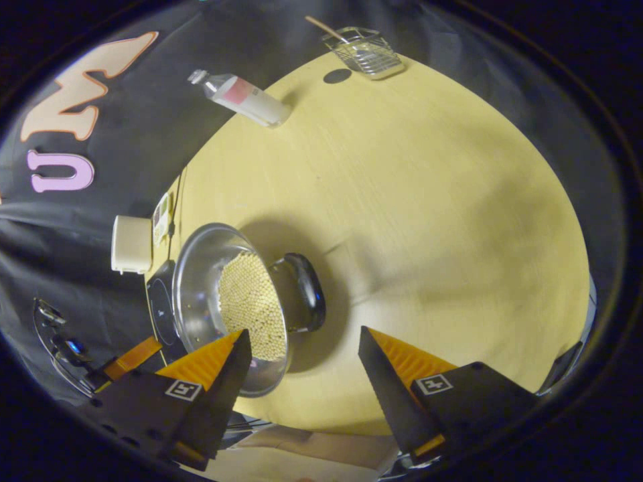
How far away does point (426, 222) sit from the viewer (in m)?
0.20

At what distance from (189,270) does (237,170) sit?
0.23m

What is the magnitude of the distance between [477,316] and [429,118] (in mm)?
256

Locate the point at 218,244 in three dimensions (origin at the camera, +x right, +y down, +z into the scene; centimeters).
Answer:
(-15.4, 0.4, 29.6)

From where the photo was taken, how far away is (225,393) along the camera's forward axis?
0.07 metres

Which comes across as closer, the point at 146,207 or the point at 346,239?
the point at 346,239

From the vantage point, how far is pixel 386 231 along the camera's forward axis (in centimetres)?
22.0

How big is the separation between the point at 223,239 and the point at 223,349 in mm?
215

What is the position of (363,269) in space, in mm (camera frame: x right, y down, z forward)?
(46, 35, 227)

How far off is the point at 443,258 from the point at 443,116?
0.20 meters

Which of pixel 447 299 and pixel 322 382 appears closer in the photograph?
pixel 447 299

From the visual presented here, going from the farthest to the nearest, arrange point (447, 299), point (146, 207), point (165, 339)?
point (146, 207) > point (165, 339) > point (447, 299)

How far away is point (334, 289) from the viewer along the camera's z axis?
0.24m

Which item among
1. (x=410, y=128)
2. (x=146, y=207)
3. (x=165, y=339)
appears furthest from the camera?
(x=146, y=207)

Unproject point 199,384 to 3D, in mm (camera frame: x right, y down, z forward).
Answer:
(-49, 68, 59)

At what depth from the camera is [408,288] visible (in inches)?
7.81

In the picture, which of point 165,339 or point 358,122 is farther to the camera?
point 165,339

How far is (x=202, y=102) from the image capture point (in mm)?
350

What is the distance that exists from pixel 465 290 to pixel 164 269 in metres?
0.57

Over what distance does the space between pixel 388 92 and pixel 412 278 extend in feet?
0.95

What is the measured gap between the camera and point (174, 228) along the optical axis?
1.570 ft

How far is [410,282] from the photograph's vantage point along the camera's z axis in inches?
7.81

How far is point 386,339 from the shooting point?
0.390 feet
